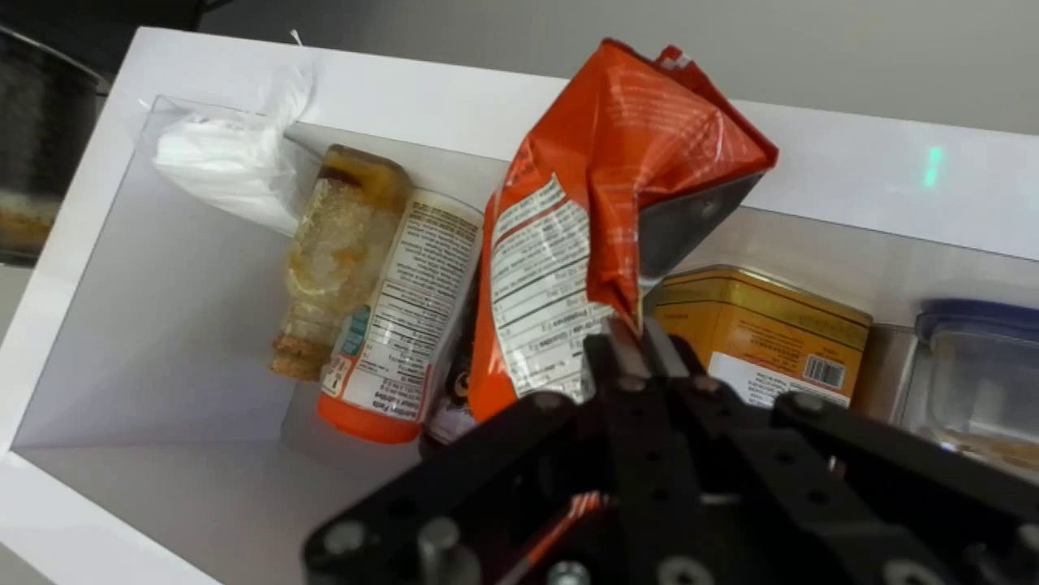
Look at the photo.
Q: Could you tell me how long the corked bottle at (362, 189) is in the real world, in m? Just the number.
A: 0.119
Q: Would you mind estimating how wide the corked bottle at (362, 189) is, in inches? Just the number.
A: 1.8
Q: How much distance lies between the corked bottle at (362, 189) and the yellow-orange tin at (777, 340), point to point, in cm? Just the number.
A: 22.0
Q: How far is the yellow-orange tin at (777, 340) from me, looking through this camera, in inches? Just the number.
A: 11.4
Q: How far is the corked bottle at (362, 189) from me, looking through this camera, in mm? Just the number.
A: 305
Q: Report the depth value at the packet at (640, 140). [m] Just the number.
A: 0.161
